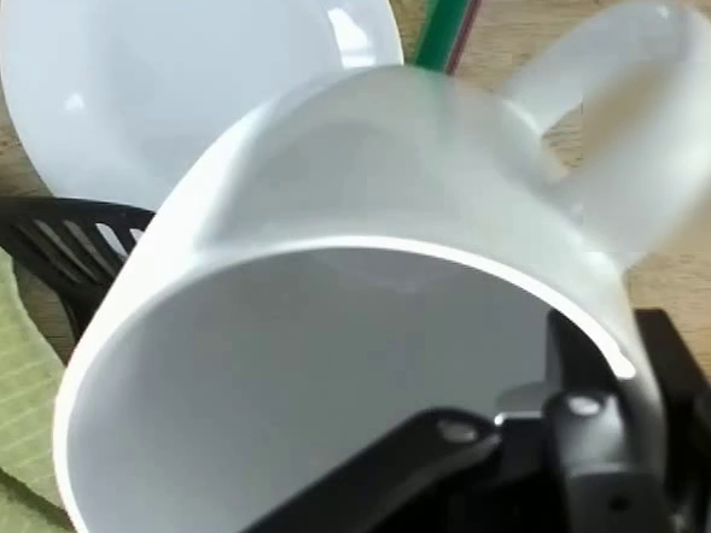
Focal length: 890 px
1. Tell me the distance between the camera and the plate at 180,11. In millimetres, please. Number only.
364
2. How far back from the lens is point 153,513 in millimetres? Number only.
168
3. If I drew a straight line from the plate at 180,11 to point 254,480, how long would it be in millimetres? Number only.
232
4. Work out how far point 512,456 is from the camera's viewpoint. In millimetres, please. Number only.
123
5. nearer the camera? point 221,328 or point 168,140
point 221,328
6. Which one's further back, point 211,463 or point 66,214?
point 66,214
